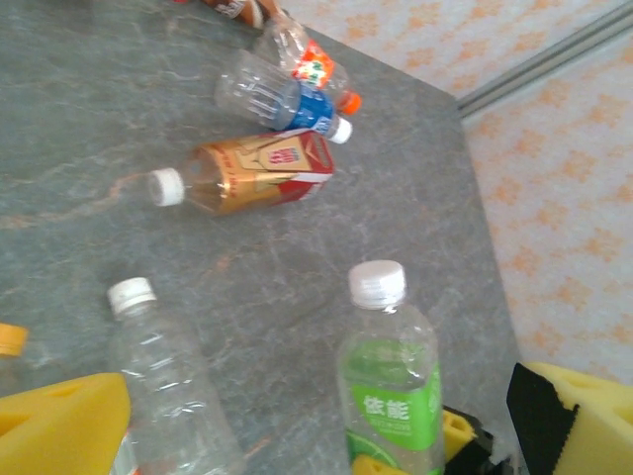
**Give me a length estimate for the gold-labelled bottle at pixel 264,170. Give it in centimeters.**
18.3

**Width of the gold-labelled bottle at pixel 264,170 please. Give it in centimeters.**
6.3

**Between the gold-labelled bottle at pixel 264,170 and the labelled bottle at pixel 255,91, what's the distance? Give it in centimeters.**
9.1

